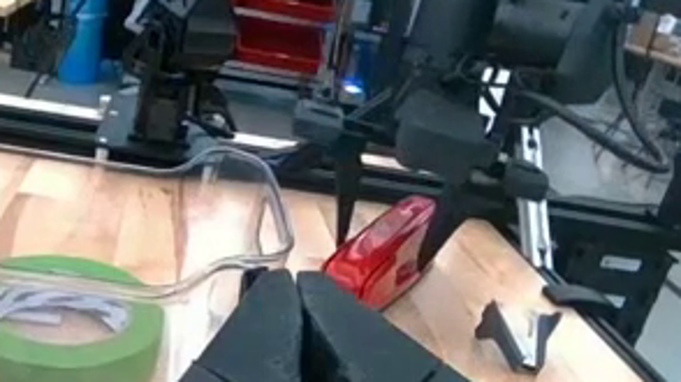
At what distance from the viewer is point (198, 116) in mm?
761

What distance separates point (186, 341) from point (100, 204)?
8.66 inches

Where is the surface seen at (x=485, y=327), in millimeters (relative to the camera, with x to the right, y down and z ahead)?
(100, 97, 553)

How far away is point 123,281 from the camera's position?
45.2cm

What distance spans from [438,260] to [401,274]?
129 millimetres

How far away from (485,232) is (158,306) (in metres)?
0.43

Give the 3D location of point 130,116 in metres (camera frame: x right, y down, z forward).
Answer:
(-0.223, -0.079, 0.775)

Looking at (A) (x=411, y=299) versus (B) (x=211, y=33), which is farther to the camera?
(B) (x=211, y=33)

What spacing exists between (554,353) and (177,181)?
1.197 feet

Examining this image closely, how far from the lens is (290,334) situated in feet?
0.27

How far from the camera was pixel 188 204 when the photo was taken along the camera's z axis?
0.66 m

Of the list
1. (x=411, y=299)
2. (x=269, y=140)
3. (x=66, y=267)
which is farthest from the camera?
(x=269, y=140)

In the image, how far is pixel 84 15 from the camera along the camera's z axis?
4.00 metres

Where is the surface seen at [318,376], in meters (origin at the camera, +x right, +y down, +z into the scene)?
(-0.003, 0.021, 0.086)

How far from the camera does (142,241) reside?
22.43 inches

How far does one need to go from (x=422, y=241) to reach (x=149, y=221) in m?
0.22

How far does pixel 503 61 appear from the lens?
0.49 meters

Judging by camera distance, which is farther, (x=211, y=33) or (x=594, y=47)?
(x=211, y=33)

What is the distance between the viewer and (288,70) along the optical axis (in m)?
4.41

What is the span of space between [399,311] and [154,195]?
24.8 cm

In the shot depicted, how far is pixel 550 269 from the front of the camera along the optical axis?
726 millimetres

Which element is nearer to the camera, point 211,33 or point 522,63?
point 522,63

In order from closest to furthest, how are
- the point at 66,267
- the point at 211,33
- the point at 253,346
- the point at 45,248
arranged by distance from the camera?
1. the point at 253,346
2. the point at 66,267
3. the point at 45,248
4. the point at 211,33
